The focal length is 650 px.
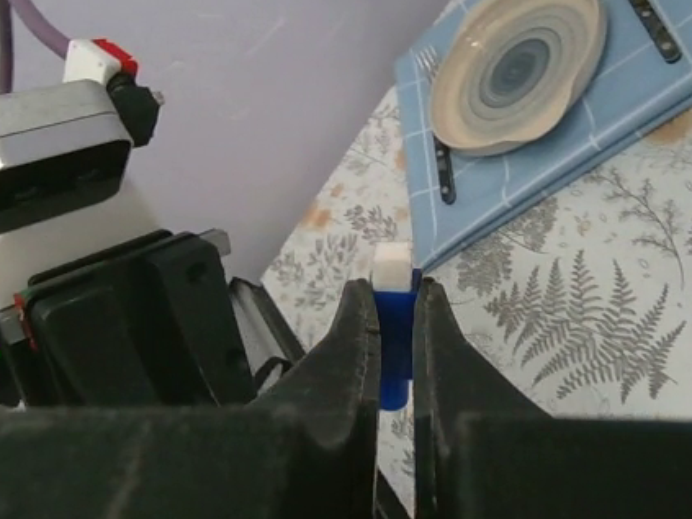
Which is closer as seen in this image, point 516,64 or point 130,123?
point 130,123

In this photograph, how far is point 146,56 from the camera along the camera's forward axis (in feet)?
2.22

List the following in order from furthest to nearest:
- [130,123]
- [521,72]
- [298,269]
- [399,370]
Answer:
[298,269] > [521,72] > [130,123] > [399,370]

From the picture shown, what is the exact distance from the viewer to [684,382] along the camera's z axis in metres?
0.35

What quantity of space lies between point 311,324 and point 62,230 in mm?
453

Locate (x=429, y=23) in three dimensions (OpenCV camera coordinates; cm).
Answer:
(10.3, -29.2, 77.3)

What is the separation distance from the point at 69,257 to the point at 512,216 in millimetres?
363

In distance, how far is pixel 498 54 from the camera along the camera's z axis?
0.59 metres

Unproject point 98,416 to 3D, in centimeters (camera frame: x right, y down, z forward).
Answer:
(-1.3, 0.9, 3.7)

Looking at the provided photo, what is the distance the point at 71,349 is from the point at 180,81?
1.817ft

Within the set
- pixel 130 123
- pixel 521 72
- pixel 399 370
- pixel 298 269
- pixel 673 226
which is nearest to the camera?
pixel 399 370

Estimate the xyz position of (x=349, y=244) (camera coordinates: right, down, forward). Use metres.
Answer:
(0.004, -0.016, 0.673)

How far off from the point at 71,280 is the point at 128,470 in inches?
7.45

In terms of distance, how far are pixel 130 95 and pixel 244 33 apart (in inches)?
21.05

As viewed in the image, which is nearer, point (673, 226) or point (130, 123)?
point (130, 123)

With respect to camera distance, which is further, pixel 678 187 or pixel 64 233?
pixel 678 187

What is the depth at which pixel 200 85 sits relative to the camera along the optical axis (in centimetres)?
70.9

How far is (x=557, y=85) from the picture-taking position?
50.8 centimetres

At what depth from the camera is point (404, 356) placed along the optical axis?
13.8 cm

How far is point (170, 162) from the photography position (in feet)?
2.41

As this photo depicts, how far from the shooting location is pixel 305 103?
0.76 metres

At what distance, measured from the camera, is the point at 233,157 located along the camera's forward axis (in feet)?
2.48

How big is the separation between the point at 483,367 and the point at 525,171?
0.44 meters
